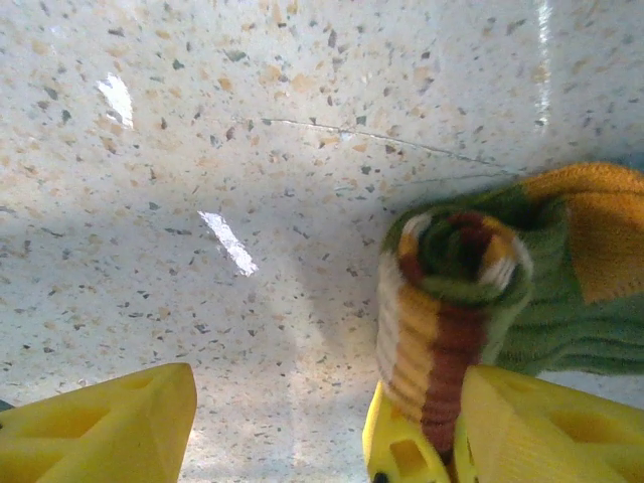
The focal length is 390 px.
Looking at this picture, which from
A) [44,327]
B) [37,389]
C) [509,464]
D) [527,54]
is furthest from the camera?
[37,389]

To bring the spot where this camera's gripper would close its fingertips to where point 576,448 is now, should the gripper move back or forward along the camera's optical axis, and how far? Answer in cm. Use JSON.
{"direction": "back", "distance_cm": 3.7}

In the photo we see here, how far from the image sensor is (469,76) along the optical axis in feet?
0.303

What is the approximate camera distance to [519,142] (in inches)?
4.15

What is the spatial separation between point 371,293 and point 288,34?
8.6cm

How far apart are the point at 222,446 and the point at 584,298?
0.175 m

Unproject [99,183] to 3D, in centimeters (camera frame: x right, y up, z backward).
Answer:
(-5.6, 1.4, -9.8)

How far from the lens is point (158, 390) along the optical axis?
76 millimetres

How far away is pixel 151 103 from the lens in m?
0.087

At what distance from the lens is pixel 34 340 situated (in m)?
0.131

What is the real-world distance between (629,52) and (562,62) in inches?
0.64

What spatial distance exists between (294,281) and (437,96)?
0.228 feet

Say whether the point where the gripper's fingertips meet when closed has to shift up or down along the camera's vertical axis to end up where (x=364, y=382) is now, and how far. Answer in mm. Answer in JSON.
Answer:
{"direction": "down", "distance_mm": 29}

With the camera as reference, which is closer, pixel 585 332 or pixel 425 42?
pixel 425 42

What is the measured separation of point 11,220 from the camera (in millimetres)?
101

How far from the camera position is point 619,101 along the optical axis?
0.332 ft

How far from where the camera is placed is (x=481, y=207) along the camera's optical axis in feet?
0.376

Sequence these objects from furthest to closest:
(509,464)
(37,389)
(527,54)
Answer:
1. (37,389)
2. (527,54)
3. (509,464)

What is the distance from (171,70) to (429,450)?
13.4 centimetres

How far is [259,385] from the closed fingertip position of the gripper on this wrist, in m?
0.082

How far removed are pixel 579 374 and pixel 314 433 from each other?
137 mm

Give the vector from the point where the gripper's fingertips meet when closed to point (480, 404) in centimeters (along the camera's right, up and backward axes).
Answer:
(3.2, 0.0, 1.1)

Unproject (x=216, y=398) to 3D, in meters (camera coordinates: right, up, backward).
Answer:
(-0.045, -0.068, -0.168)

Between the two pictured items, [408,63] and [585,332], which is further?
[585,332]

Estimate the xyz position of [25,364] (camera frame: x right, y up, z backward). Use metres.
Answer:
(-0.105, -0.044, -0.138)

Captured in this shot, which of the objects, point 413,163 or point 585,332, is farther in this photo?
point 585,332

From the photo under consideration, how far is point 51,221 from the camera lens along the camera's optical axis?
0.338 feet
